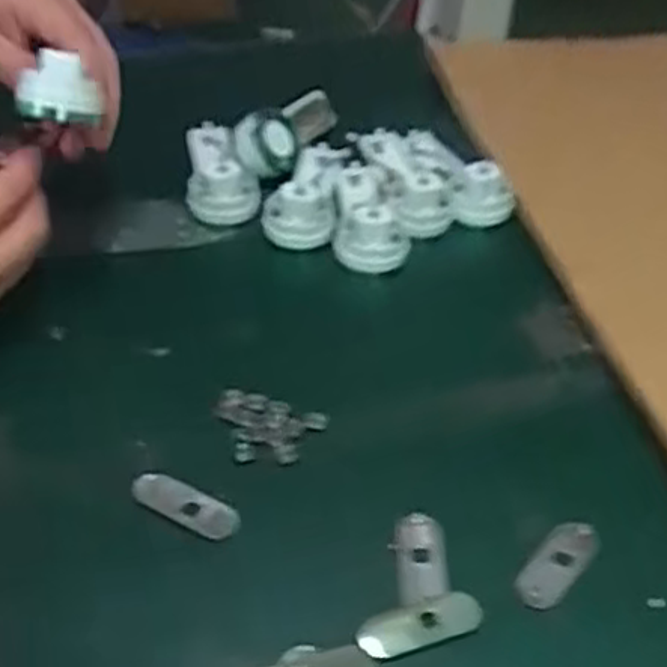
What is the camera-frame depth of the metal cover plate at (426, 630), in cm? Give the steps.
Edges: (356, 645), (479, 604)
Actual span across the line of sight ≈ 5.2 cm
Apparent span = √((479 − 356)² + (645 − 604)²) = 130 px
Focal length ≈ 970 px
Depth = focal length × actual span ÷ apparent span = 970 × 5.2 ÷ 130 = 38.8 cm
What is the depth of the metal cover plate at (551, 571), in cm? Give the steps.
Edges: (589, 523), (525, 605)
Actual span across the line of sight ≈ 4.4 cm
Apparent span = √((589 − 525)² + (605 − 523)²) = 104 px
Depth = focal length × actual span ÷ apparent span = 970 × 4.4 ÷ 104 = 41.0 cm
